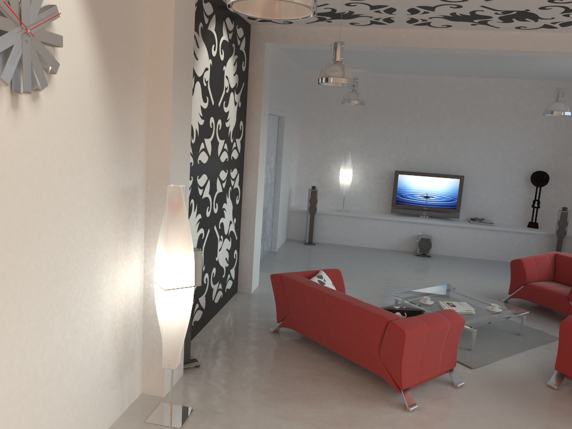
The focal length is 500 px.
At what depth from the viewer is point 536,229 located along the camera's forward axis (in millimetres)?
9631

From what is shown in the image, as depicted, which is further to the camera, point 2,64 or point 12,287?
point 12,287

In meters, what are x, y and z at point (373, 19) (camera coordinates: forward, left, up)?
(5.54, -0.97, 2.17)

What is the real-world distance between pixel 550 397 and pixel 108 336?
385 centimetres

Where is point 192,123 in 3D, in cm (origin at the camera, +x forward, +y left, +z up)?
(465, 88, 85)

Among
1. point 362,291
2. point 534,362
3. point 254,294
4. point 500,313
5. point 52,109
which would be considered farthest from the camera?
point 362,291

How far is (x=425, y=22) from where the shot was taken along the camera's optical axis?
5.54 meters

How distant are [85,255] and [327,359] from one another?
2.76 metres

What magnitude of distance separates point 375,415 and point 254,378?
3.66 feet

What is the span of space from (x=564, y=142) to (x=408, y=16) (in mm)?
6080

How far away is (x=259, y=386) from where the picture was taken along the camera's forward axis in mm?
4356

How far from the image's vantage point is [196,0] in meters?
4.49

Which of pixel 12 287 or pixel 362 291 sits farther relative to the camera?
pixel 362 291

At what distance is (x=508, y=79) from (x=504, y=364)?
6567mm

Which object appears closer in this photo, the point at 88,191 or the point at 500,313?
the point at 88,191

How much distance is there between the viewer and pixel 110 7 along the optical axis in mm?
3134

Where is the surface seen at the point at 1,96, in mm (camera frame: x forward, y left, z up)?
(2320, 1324, 551)

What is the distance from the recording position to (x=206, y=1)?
473cm

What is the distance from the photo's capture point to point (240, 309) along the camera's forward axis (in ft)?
20.2

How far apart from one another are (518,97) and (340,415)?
26.5 ft

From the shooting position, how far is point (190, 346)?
15.0ft

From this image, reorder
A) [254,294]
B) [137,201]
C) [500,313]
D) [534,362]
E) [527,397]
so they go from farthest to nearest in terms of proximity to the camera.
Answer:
[254,294] > [500,313] > [534,362] > [527,397] > [137,201]

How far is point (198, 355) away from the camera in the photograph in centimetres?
486
